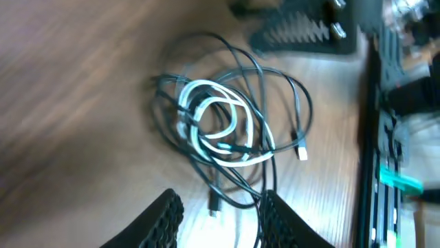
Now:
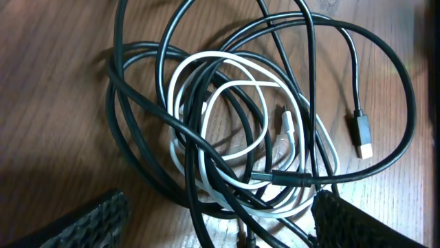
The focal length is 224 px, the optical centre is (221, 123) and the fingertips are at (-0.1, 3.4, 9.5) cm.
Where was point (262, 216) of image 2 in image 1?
[224, 165]
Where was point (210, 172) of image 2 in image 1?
[199, 140]
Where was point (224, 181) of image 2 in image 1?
[206, 147]
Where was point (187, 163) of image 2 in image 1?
[187, 132]
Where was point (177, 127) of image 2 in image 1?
[185, 114]
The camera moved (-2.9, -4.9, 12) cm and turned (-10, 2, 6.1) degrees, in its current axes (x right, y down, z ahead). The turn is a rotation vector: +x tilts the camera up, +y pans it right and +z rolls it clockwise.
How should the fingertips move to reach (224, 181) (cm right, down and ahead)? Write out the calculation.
Match in image 1: (206, 147)
Lens distortion: small
With the camera's turn undone = (206, 147) rotated by (10, -2, -6.1) degrees = (199, 110)
Parallax in y = 110 - 181 = -71 px
Pixels from centre = 110 - 123 = -13 px
Depth = (focal length * move down - pixels from centre * move ahead) / parallax = (224 * (-4.9) - (-13) * 12) / (-71) = (-1097.6 - (-156)) / (-71) = -941.6 / (-71) = 13.3 cm
Right of the camera = (x - centre x) * depth / focal length = (224 - 221) * 13.3 / 224 = 0.2 cm
Down from the camera = (y - centre y) * depth / focal length = (181 - 123) * 13.3 / 224 = 3.4 cm
Offset = (right, down, depth) - fingertips = (0.2, 3.4, 13.3) - (-0.1, 3.4, 9.5) = (0.3, 0.0, 3.8) cm
Would the fingertips close on that exact spot? no
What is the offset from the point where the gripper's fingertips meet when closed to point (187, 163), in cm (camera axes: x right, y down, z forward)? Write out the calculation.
Match in image 1: (187, 132)
Lens distortion: small
With the camera's turn undone = (187, 132) rotated by (10, -2, -6.1) degrees = (178, 97)
Parallax in y = 97 - 163 = -66 px
Pixels from centre = 97 - 123 = -26 px
Depth = (focal length * move down - pixels from centre * move ahead) / parallax = (224 * (-4.9) - (-26) * 12) / (-66) = (-1097.6 - (-312)) / (-66) = -785.6 / (-66) = 11.9 cm
Right of the camera = (x - centre x) * depth / focal length = (187 - 221) * 11.9 / 224 = -1.8 cm
Down from the camera = (y - centre y) * depth / focal length = (163 - 123) * 11.9 / 224 = 2.1 cm
Offset = (right, down, depth) - fingertips = (-1.8, 2.1, 11.9) - (-0.1, 3.4, 9.5) = (-1.7, -1.3, 2.4) cm
Would the fingertips close on that exact spot? no
